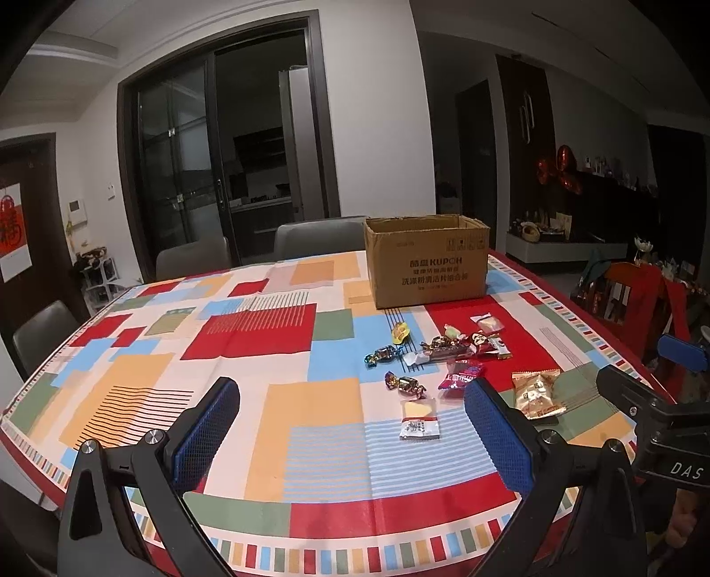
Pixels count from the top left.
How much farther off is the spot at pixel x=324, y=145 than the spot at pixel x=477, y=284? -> 0.87 m
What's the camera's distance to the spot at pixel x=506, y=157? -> 2.13 m
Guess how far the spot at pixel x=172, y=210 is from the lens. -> 1.56 m
